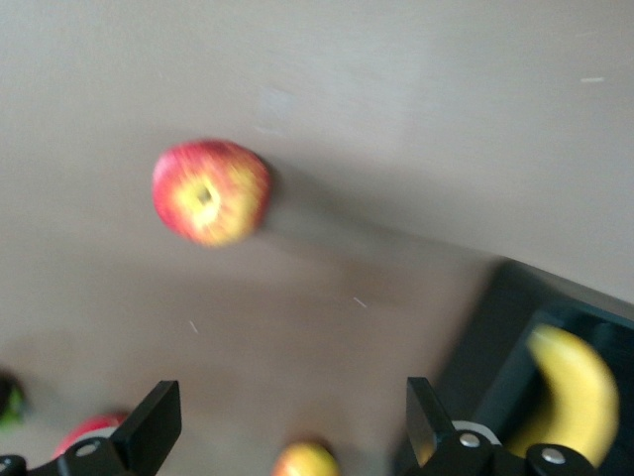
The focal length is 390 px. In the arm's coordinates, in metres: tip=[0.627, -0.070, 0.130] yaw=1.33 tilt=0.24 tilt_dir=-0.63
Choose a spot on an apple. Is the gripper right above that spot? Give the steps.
Apple: pixel (211, 192)
Spot straight below the gripper: (323, 265)
Error right in the picture ≈ -0.061 m
Error up in the picture ≈ 0.068 m
Picture right, in the arm's axes = (cos(yaw), sin(yaw)) = (cos(1.33), sin(1.33)) = (0.238, 0.971)
Picture up, in the arm's axes = (-sin(yaw), cos(yaw)) = (-0.971, 0.238)
Move = error right · picture right + error up · picture up = -0.061 · (0.238, 0.971) + 0.068 · (-0.971, 0.238) = (-0.081, -0.043) m
Target = tip + move = (0.627, -0.070) + (-0.081, -0.043) = (0.546, -0.113) m
Distance to move = √((-0.081)² + (-0.043)²) = 0.092 m
Lined up (within 0.02 m)? 0.092 ≥ 0.02, so no
